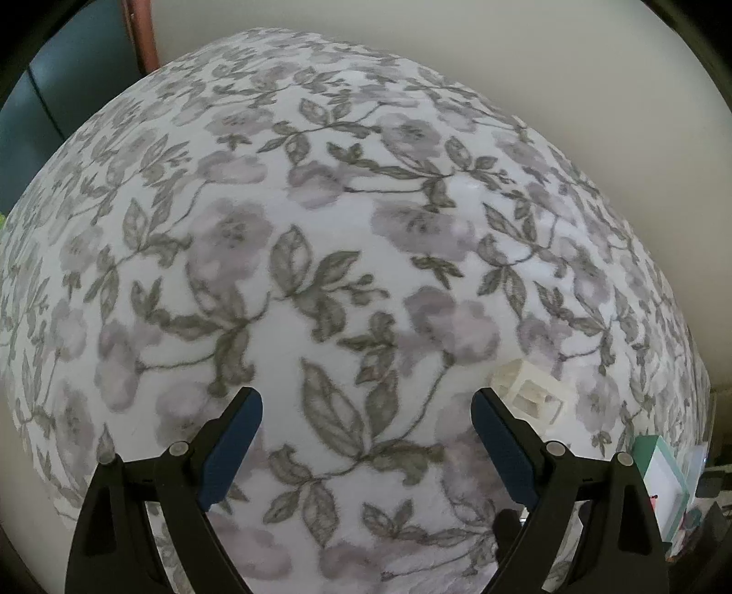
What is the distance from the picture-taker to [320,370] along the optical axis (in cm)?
15.2

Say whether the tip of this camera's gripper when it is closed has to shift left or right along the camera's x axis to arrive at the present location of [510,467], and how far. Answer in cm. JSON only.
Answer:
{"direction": "right", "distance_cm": 4.8}

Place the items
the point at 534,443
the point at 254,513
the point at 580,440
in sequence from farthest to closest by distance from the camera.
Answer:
the point at 580,440
the point at 254,513
the point at 534,443

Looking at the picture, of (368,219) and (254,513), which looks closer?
(254,513)

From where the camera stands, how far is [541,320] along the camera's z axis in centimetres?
18.1

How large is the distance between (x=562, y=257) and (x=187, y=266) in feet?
0.977

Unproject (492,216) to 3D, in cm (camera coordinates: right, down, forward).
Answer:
(10.5, -8.0, 20.4)

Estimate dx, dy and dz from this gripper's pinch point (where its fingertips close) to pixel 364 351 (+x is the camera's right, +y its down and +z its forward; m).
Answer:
(0.000, -0.014, 0.028)

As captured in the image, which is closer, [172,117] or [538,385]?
[538,385]

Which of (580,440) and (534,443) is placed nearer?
(534,443)

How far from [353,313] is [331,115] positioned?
7.87 inches

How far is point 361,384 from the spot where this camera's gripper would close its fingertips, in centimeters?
2.3

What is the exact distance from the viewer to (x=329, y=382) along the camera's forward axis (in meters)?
0.151

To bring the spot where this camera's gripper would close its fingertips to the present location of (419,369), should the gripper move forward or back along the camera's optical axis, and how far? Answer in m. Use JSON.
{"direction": "forward", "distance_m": 0.029}

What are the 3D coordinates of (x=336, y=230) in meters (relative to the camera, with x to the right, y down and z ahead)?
(-0.018, -0.054, 0.176)

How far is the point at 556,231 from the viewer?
21.0 cm

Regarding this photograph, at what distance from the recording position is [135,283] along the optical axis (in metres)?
0.149

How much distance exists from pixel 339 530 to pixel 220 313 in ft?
0.479

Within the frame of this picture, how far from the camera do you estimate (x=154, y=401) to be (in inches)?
5.14

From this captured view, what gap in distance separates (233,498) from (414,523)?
106mm

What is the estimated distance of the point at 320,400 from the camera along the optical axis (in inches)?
5.81

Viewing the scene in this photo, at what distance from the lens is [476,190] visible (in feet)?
0.687

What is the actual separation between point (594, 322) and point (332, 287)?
0.738ft

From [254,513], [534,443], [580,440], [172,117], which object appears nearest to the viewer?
[534,443]

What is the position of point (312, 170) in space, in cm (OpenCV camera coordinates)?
(-4.0, -11.1, 19.4)

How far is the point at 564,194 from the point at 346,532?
0.366 meters

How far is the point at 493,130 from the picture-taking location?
0.819ft
